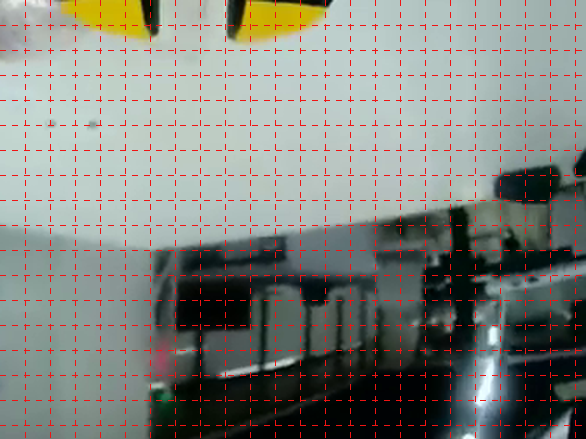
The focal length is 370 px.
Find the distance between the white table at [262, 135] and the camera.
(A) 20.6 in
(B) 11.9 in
(B) 11.9 in
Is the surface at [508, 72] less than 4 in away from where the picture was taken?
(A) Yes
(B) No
(B) No
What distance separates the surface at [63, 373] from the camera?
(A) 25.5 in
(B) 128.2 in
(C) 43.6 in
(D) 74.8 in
(D) 74.8 in
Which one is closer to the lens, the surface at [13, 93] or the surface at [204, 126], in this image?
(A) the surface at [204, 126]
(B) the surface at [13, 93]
(B) the surface at [13, 93]
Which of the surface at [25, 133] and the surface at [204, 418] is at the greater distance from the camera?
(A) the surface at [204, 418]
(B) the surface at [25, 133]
(A) the surface at [204, 418]
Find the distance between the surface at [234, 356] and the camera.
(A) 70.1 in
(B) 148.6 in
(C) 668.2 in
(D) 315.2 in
(B) 148.6 in
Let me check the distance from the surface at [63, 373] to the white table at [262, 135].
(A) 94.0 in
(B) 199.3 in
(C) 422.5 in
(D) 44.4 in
(A) 94.0 in
